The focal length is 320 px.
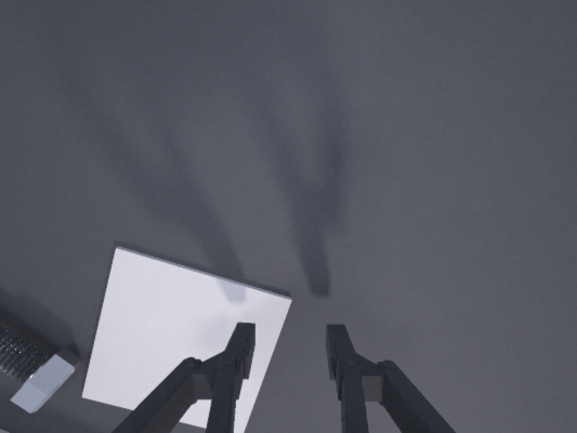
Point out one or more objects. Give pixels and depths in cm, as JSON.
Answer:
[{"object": "bolt", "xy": [15, 356], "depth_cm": 16.8}, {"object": "tile", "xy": [173, 328], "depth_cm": 17.9}]

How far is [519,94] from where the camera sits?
0.145m

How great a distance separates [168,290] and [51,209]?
0.070 meters

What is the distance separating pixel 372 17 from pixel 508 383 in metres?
0.214

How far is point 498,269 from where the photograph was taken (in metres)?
0.168

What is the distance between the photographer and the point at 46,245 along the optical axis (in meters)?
0.171

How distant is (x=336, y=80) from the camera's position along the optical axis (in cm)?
14.7

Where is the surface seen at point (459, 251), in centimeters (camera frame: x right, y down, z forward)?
(9.1, 1.8, 16.6)

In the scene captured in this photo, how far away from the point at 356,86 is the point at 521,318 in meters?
0.157

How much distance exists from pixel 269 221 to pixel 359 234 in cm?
4.7

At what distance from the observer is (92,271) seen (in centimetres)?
17.4

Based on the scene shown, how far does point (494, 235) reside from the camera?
0.163 metres

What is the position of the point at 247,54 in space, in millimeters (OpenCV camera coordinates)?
(-18, -74, 145)

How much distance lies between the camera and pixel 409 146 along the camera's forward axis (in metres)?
0.153

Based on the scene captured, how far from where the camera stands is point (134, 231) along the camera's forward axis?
0.168 metres
